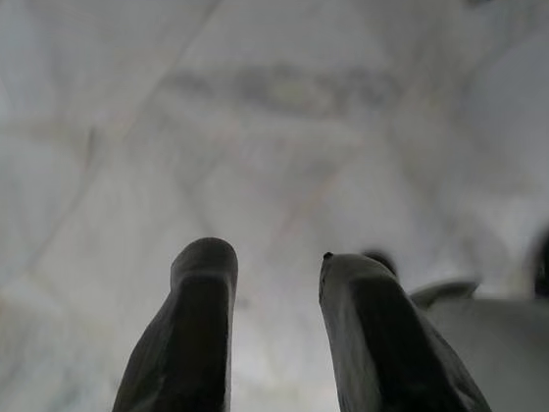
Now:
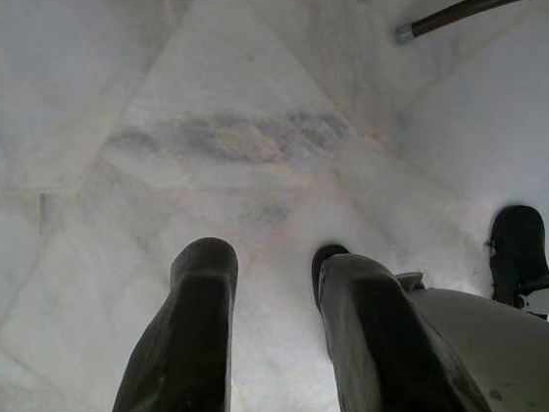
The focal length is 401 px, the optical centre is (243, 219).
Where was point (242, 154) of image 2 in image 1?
[296, 106]
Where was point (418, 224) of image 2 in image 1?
[468, 194]
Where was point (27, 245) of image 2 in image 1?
[72, 179]
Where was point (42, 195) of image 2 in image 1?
[91, 131]
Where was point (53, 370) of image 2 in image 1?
[85, 304]
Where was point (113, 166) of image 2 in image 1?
[164, 107]
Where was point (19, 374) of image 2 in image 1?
[51, 305]
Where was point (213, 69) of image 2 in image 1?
[275, 17]
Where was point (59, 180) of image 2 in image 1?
[109, 117]
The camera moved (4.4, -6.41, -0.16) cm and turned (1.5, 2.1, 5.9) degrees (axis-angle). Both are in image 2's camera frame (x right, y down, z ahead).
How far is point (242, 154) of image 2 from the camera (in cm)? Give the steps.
Match in image 1: (296, 106)
Lens distortion: small
Corrected for the turn = (296, 106) rotated by (-1.5, -2.1, -5.9) degrees = (270, 114)
Parallax in y = 114 - 154 = -40 px
Pixels from centre = 114 - 219 = -105 px
Depth = (focal length × move down - pixels from centre × move ahead) / parallax = (401 × (-6.41) - (-105) × (-0.16)) / (-40) = (-2570.41 - 16.8) / (-40) = -2587.21 / (-40) = 64.7 cm
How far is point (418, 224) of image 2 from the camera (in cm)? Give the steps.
Match in image 1: (468, 194)
Lens distortion: small
Corrected for the turn = (468, 194) rotated by (-1.5, -2.1, -5.9) degrees = (446, 183)
Parallax in y = 183 - 224 = -41 px
Pixels from centre = 183 - 219 = -36 px
Depth = (focal length × move down - pixels from centre × move ahead) / parallax = (401 × (-6.41) - (-36) × (-0.16)) / (-41) = (-2570.41 - 5.76) / (-41) = -2576.17 / (-41) = 62.8 cm
